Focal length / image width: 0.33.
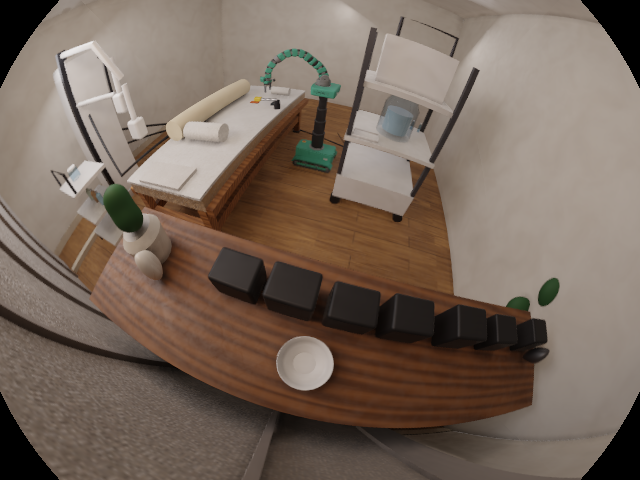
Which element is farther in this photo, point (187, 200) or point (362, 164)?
point (362, 164)

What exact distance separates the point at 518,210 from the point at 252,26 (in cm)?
579.7

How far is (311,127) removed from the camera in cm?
343.3

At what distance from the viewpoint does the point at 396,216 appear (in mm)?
2320

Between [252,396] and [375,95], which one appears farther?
[375,95]

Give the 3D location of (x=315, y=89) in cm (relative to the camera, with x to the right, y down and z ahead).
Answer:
(-4.7, -157.5, 185.0)

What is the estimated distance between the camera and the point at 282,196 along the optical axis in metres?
2.39

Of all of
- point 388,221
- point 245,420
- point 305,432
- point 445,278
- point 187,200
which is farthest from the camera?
point 388,221

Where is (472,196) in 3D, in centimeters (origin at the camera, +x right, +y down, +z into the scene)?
(175.2, -50.0, 198.4)

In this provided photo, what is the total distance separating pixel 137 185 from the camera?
1367 millimetres

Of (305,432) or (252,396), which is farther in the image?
(305,432)

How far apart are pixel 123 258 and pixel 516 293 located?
8.074 ft

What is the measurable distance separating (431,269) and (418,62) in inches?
78.88

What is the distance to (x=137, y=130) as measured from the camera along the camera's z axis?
4.376 ft

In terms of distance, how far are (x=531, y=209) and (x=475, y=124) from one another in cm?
161.0

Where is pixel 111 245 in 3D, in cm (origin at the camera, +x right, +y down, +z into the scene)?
(-252.0, 6.6, 170.2)

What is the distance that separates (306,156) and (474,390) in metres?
2.85

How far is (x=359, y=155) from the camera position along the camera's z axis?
7.698 feet

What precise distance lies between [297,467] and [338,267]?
0.72 meters

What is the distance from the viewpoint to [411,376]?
627 mm

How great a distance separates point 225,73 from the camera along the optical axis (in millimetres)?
3966

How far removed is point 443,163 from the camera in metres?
2.88

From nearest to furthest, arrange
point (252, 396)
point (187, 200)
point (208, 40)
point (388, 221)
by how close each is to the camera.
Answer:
point (252, 396), point (187, 200), point (388, 221), point (208, 40)
